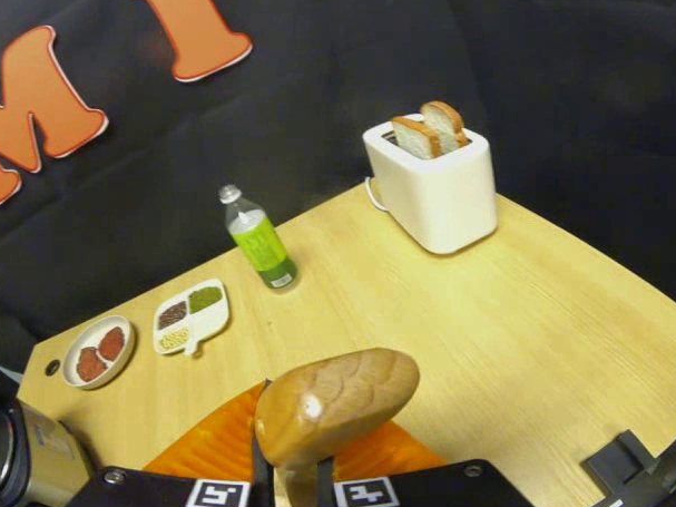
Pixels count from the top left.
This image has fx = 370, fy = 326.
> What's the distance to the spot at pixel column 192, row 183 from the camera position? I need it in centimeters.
It's roughly 67.2 centimeters from the lens.
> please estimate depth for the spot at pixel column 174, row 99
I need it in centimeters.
Looks like 55.9 centimeters.
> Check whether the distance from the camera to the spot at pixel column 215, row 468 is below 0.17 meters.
yes
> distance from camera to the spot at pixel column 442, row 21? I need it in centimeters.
63.7 centimeters, roughly.
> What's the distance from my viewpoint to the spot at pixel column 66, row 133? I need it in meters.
Estimated at 0.498 meters.
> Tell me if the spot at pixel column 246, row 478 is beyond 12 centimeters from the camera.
no
